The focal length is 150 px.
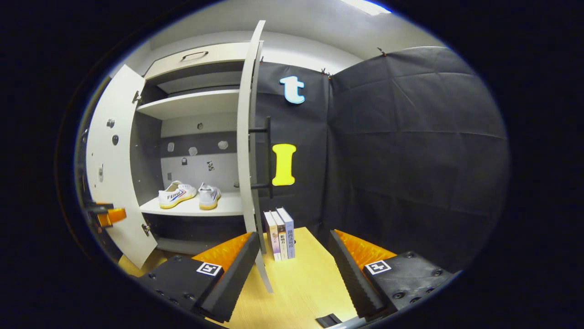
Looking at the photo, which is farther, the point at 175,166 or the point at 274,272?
the point at 175,166

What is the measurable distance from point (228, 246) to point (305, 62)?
1.41 metres

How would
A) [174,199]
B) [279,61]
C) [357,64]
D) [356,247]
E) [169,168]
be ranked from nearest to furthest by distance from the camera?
1. [356,247]
2. [174,199]
3. [169,168]
4. [357,64]
5. [279,61]

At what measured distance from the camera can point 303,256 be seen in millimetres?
571

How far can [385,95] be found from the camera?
583mm

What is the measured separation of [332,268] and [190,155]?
34.24 inches

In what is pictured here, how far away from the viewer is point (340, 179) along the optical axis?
0.96 meters

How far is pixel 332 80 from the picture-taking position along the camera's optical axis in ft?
3.14

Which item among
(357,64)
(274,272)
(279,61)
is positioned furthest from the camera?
(279,61)

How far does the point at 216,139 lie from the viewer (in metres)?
0.61

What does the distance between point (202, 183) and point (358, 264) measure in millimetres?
726

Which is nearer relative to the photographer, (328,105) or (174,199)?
(174,199)

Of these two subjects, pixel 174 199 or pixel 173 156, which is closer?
pixel 174 199

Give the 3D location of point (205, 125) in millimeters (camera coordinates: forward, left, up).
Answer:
(585, 424, 235)

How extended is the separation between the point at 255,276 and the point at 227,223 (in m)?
0.35

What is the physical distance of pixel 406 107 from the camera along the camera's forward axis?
1.614 feet

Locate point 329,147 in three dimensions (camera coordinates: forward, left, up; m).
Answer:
(1.049, -0.270, 0.172)

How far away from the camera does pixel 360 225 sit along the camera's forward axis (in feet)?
2.55

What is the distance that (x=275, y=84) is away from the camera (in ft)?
2.84

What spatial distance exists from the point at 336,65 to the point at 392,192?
1.35m

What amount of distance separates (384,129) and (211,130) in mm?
876

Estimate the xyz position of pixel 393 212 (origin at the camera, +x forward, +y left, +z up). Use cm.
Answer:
(59.0, -52.2, -26.0)

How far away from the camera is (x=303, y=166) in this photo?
99.0 cm
